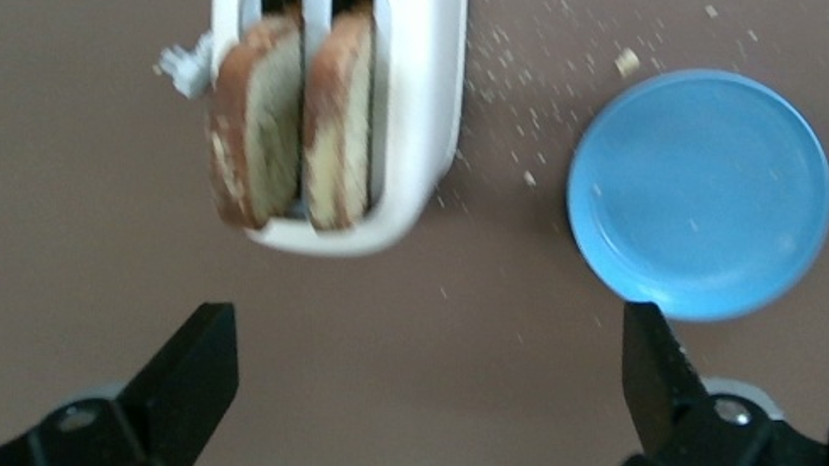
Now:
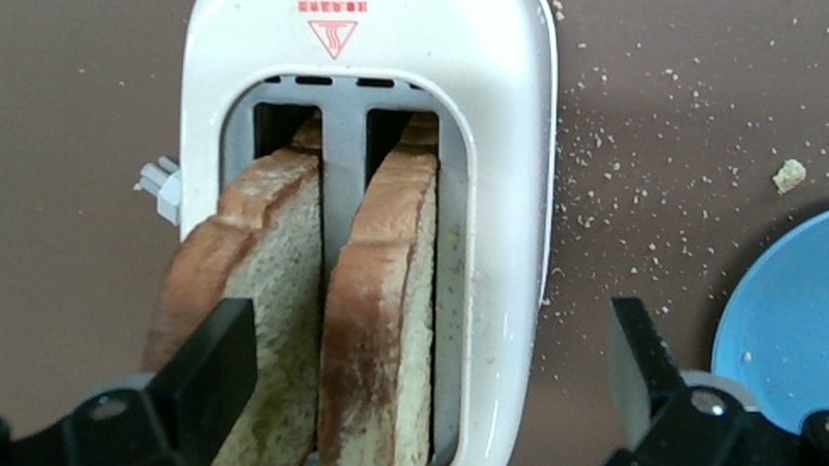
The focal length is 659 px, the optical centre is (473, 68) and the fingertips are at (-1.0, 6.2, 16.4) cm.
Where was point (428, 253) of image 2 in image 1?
[365, 67]
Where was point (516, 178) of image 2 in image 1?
[421, 30]
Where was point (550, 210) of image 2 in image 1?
[460, 80]
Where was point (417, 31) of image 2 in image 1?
out of view
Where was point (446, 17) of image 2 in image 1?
out of view
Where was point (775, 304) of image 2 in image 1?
[615, 152]
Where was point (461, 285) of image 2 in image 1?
[387, 96]
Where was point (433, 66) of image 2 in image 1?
out of view
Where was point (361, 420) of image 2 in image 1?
[326, 123]
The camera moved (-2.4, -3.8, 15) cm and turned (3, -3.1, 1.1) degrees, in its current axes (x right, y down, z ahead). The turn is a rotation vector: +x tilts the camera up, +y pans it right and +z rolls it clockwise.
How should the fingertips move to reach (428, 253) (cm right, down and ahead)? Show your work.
In image 1: (365, 67)
Lens distortion: small
Without the rotation = (365, 67) rotated by (-3, 3.1, -1.1) degrees = (402, 103)
Disparity in y = 103 − 253 = -150 px
Pixels from centre = 103 − 68 = 35 px
Depth = (focal length × move down − pixels from centre × move ahead) ÷ disparity = (659 × (-3.8) − 35 × 15) ÷ (-150) = (-2504.2 − 525) ÷ (-150) = -3029.2 ÷ (-150) = 20.2 cm
Right of the camera = (x − centre x) × depth ÷ focal length = (428 − 473) × 20.2 ÷ 659 = -1.4 cm
Down from the camera = (y − centre y) × depth ÷ focal length = (253 − 68) × 20.2 ÷ 659 = 5.7 cm
From the fingertips = (right, down, depth) − fingertips = (-1.4, 5.7, 20.2) − (-1.0, 6.2, 16.4) = (-0.4, -0.5, 3.8) cm
Between the fingers? no
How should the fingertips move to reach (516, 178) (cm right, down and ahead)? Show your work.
In image 1: (421, 30)
Lens distortion: small
Without the rotation = (421, 30) rotated by (-3, 3.1, -1.1) degrees = (456, 65)
Disparity in y = 65 − 178 = -113 px
Pixels from centre = 65 − 68 = -3 px
Depth = (focal length × move down − pixels from centre × move ahead) ÷ disparity = (659 × (-3.8) − (-3) × 15) ÷ (-113) = (-2504.2 − (-45)) ÷ (-113) = -2459.2 ÷ (-113) = 21.8 cm
Right of the camera = (x − centre x) × depth ÷ focal length = (516 − 473) × 21.8 ÷ 659 = 1.4 cm
Down from the camera = (y − centre y) × depth ÷ focal length = (178 − 68) × 21.8 ÷ 659 = 3.6 cm
From the fingertips = (right, down, depth) − fingertips = (1.4, 3.6, 21.8) − (-1.0, 6.2, 16.4) = (2.4, -2.6, 5.4) cm
Between the fingers? no
